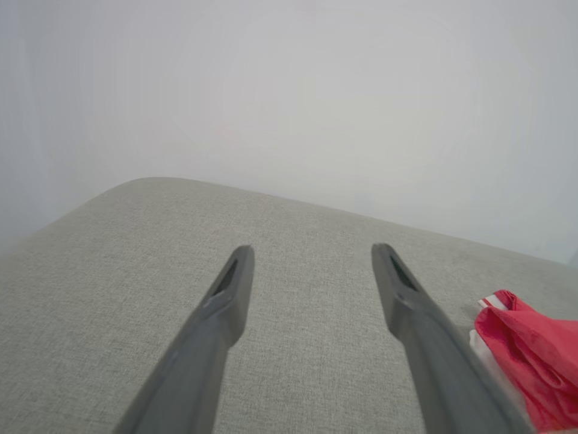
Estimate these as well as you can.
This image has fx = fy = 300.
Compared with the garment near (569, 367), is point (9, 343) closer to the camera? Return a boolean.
False

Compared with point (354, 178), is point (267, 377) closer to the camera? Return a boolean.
True

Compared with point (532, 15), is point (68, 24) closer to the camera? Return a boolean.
False

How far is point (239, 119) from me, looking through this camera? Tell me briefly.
Close to 59.5 cm.

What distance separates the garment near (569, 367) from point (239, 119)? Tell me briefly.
Around 58.7 cm.

